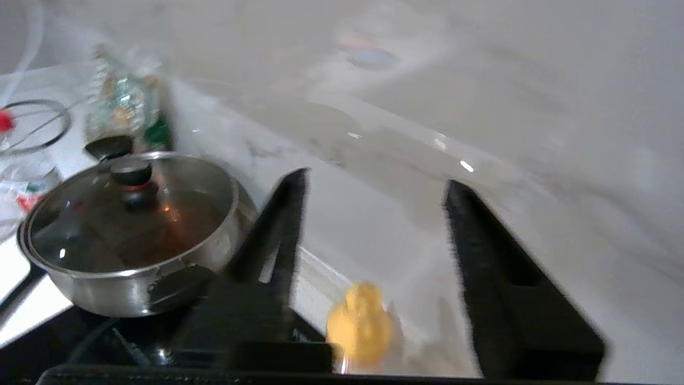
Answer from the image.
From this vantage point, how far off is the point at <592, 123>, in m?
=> 0.265m.
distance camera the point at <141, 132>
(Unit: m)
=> 0.632m.
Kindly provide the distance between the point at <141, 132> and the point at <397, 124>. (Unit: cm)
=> 50.4cm.
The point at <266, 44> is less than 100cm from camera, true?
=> Yep.
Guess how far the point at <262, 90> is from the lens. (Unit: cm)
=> 48.4cm.
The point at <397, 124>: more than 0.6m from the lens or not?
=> Nope.
